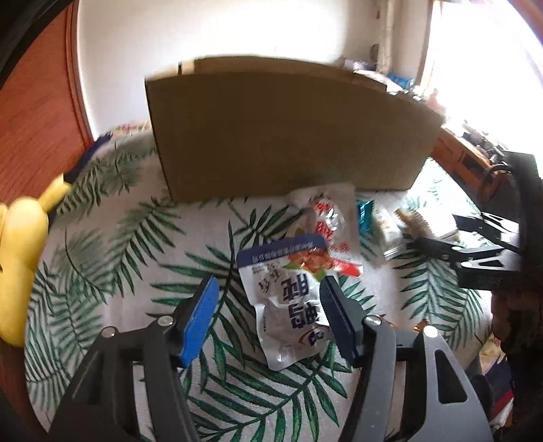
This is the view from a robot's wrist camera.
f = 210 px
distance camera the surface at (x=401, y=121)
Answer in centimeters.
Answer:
15.7
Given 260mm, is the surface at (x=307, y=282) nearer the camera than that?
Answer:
Yes
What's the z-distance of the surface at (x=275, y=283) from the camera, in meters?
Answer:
0.133
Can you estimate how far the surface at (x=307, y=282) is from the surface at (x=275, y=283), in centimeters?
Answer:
2.1
